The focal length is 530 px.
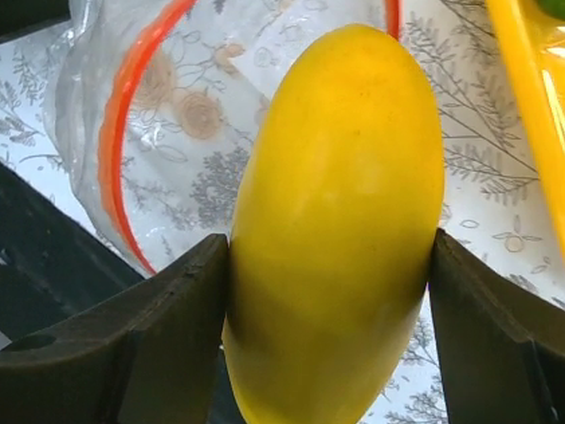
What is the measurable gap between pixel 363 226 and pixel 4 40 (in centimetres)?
22.0

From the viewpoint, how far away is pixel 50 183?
363 mm

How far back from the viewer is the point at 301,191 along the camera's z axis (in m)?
0.12

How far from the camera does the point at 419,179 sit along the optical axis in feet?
0.41

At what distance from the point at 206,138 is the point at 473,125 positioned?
0.15 meters

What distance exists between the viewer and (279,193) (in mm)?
121

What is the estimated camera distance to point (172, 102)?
1.031 ft

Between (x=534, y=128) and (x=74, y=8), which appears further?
(x=74, y=8)

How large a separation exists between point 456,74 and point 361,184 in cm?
16.7

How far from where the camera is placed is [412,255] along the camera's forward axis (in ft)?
0.42

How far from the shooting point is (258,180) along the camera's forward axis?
128mm

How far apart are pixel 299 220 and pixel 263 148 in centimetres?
2.1

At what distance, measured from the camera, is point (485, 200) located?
0.27 meters

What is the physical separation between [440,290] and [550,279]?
0.18m

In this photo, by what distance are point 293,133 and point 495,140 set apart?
17.5 cm

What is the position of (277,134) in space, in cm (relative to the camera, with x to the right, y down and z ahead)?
(-0.1, -1.8, 12.4)

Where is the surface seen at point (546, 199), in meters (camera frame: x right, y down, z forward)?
(0.106, -0.005, 0.202)

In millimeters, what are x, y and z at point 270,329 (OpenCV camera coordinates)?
(-3, 29, 133)

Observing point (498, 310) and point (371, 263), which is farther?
point (371, 263)

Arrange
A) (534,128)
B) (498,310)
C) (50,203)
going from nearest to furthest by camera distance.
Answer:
1. (498,310)
2. (534,128)
3. (50,203)

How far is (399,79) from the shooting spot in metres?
0.12

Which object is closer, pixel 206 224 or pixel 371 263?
pixel 371 263

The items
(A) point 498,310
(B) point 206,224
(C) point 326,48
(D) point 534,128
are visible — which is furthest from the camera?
(B) point 206,224
